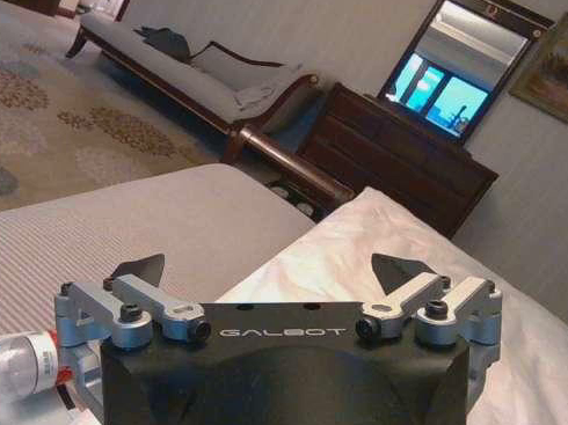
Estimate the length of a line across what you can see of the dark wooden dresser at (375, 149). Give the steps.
Real span ~ 110.9 cm
Endpoints: (319, 115), (472, 208)
Span in the image = sqrt((472 - 319)**2 + (208 - 115)**2) = 179 px
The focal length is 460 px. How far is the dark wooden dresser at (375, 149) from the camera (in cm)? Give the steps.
Depth = focal length * real span / span in the image = 460 * 110.9 / 179 = 285.0 cm
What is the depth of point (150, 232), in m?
0.954
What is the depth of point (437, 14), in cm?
315.0
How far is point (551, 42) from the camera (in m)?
2.951
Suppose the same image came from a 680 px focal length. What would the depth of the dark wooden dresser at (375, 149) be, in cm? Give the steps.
Depth = focal length * real span / span in the image = 680 * 110.9 / 179 = 421.3 cm
